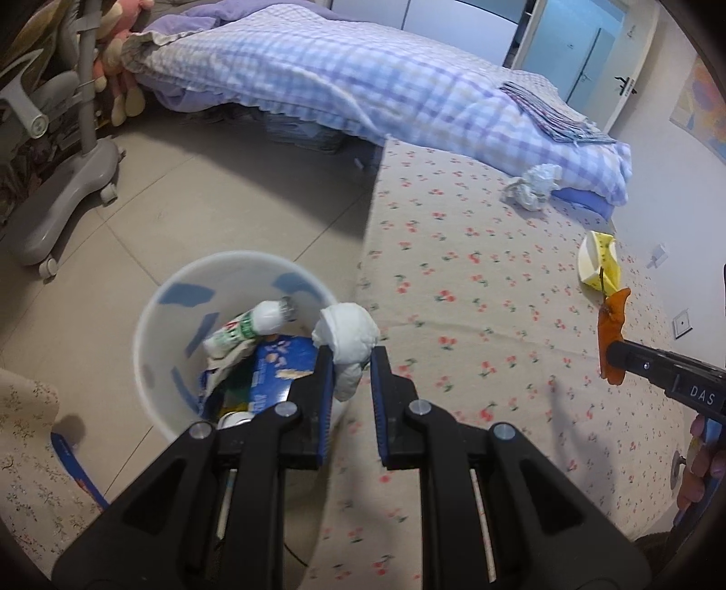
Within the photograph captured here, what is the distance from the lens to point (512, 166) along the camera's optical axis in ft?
1.24

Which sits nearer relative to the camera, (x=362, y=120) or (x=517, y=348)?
(x=517, y=348)

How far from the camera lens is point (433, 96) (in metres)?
0.41

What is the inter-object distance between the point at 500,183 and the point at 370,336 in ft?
1.25

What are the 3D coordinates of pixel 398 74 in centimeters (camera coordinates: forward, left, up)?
(42.0, -8.8, 40.5)

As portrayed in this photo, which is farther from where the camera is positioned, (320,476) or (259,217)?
(259,217)

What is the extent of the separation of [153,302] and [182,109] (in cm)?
98.4

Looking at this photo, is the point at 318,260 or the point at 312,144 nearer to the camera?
the point at 318,260

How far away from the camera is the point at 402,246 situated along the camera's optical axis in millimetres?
271

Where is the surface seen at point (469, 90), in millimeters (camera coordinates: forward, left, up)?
(390, -217, 360)

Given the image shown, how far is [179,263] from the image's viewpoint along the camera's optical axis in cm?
56.0

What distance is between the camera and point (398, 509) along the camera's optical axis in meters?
0.14

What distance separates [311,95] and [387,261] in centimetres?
46.3

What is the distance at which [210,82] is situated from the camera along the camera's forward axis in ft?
1.89

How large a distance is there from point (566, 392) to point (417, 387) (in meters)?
0.16

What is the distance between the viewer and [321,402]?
3.17 inches

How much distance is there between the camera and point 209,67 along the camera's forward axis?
0.54m
